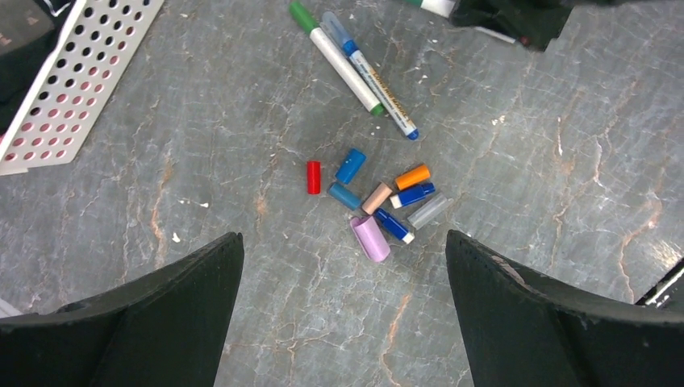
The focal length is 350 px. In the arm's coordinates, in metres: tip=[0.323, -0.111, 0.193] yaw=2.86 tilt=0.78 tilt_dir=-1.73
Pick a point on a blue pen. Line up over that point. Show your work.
Blue pen: pixel (331, 24)
Spot straight below the gripper: (367, 193)
Gap right in the image ≈ -0.032 m
Gap up in the image ≈ 0.152 m
Image right, in the arm's axes = (cos(yaw), sin(yaw)) = (cos(2.86), sin(2.86)) = (-0.961, 0.278)
Image up, in the arm's axes = (-sin(yaw), cos(yaw)) = (-0.278, -0.961)
Move = gap right * image right + gap up * image up = -0.032 * (-0.961, 0.278) + 0.152 * (-0.278, -0.961) = (-0.012, -0.155) m
Target = tip + move = (0.323, -0.111) + (-0.012, -0.155) = (0.311, -0.266) m
Distance to move = sqrt((-0.012)^2 + (-0.155)^2) = 0.155 m
Already lined up (within 0.02 m)? 0.155 >= 0.02, so no
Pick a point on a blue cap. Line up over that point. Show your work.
Blue cap: pixel (350, 167)
Spot straight below the gripper: (367, 193)
Gap right in the image ≈ -0.015 m
Gap up in the image ≈ 0.026 m
Image right, in the arm's axes = (cos(yaw), sin(yaw)) = (cos(2.86), sin(2.86)) = (-0.961, 0.278)
Image up, in the arm's axes = (-sin(yaw), cos(yaw)) = (-0.278, -0.961)
Move = gap right * image right + gap up * image up = -0.015 * (-0.961, 0.278) + 0.026 * (-0.278, -0.961) = (0.007, -0.029) m
Target = tip + move = (0.323, -0.111) + (0.007, -0.029) = (0.330, -0.140) m
Distance to move = sqrt(0.007^2 + (-0.029)^2) = 0.030 m
Already lined up (within 0.02 m)? 0.030 >= 0.02, so no
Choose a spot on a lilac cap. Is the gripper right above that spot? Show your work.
Lilac cap: pixel (364, 226)
Spot straight below the gripper: (367, 193)
Gap right in the image ≈ -0.002 m
Gap up in the image ≈ -0.027 m
Image right, in the arm's axes = (cos(yaw), sin(yaw)) = (cos(2.86), sin(2.86)) = (-0.961, 0.278)
Image up, in the arm's axes = (-sin(yaw), cos(yaw)) = (-0.278, -0.961)
Move = gap right * image right + gap up * image up = -0.002 * (-0.961, 0.278) + (-0.027) * (-0.278, -0.961) = (0.009, 0.025) m
Target = tip + move = (0.323, -0.111) + (0.009, 0.025) = (0.332, -0.086) m
Distance to move = sqrt(0.009^2 + 0.025^2) = 0.027 m
Lined up (within 0.02 m)? 0.027 >= 0.02, so no
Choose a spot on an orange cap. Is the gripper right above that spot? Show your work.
Orange cap: pixel (416, 175)
Spot straight below the gripper: (367, 193)
Gap right in the image ≈ 0.045 m
Gap up in the image ≈ 0.018 m
Image right, in the arm's axes = (cos(yaw), sin(yaw)) = (cos(2.86), sin(2.86)) = (-0.961, 0.278)
Image up, in the arm's axes = (-sin(yaw), cos(yaw)) = (-0.278, -0.961)
Move = gap right * image right + gap up * image up = 0.045 * (-0.961, 0.278) + 0.018 * (-0.278, -0.961) = (-0.048, -0.005) m
Target = tip + move = (0.323, -0.111) + (-0.048, -0.005) = (0.275, -0.116) m
Distance to move = sqrt((-0.048)^2 + (-0.005)^2) = 0.048 m
Lined up (within 0.02 m)? 0.048 >= 0.02, so no
